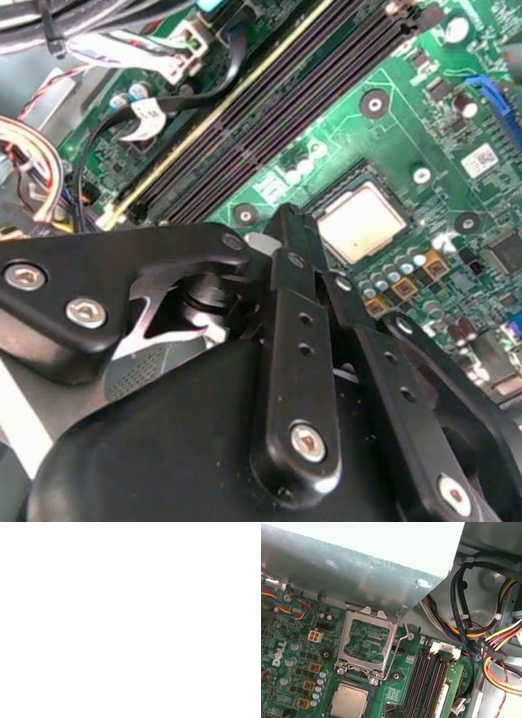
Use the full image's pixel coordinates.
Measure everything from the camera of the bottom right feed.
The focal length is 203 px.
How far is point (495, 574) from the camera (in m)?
0.226
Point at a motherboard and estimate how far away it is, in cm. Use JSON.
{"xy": [286, 678], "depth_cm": 20.2}
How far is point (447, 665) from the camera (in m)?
0.201
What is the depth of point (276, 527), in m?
0.070
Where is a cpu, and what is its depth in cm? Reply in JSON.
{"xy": [351, 702], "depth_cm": 20.1}
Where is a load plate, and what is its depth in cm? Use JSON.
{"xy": [367, 642], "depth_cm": 21.0}
